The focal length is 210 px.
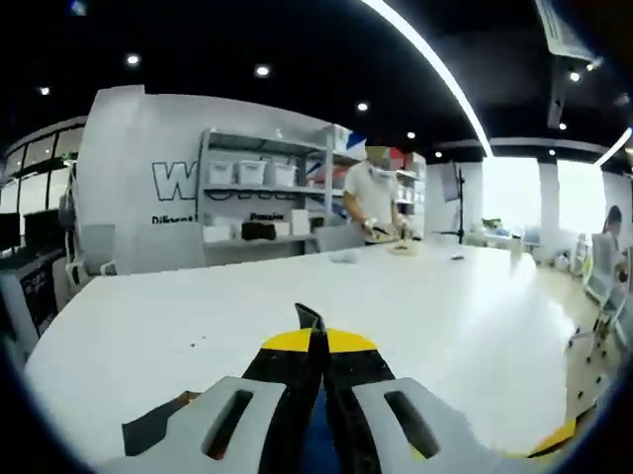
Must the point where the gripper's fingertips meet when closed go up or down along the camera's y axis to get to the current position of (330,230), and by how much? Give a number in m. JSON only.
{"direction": "up", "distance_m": 0.089}

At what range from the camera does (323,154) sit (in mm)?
2762

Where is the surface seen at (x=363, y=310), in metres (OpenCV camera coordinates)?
(0.106, 0.185, 0.496)

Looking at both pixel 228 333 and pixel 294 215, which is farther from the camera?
pixel 294 215

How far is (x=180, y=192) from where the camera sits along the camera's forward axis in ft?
6.576

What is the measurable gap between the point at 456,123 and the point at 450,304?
4.616m

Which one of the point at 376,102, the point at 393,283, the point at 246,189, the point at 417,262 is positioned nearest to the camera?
the point at 393,283

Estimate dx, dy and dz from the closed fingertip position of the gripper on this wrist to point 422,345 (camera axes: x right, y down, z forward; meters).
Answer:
(0.194, 0.155, 0.200)

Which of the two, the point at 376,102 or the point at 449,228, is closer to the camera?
the point at 376,102

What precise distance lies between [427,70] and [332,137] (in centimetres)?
176.5

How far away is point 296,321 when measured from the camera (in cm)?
44.1

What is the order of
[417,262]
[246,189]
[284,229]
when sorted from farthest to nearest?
[284,229] → [246,189] → [417,262]

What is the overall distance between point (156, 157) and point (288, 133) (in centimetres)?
186.9

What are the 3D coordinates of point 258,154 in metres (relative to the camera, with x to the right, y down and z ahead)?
(-0.836, -1.096, 2.574)

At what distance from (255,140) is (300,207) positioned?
1.281 m

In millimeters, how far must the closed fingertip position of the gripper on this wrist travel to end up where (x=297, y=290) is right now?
524

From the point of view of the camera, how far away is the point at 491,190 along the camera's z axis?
405.2cm

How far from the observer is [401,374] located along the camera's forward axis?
0.835ft

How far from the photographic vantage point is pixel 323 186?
2.868 m

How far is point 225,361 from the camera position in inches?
10.97

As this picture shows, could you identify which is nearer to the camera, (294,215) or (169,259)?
(169,259)

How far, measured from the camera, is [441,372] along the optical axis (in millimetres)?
239

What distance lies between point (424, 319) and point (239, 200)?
2.522 meters

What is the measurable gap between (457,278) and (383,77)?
2.901 meters

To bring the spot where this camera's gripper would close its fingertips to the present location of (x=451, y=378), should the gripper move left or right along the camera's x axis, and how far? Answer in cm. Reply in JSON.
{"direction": "right", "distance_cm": 20.2}

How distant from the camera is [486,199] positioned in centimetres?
418.8

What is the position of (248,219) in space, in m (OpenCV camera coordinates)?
(-0.935, -0.217, 2.600)
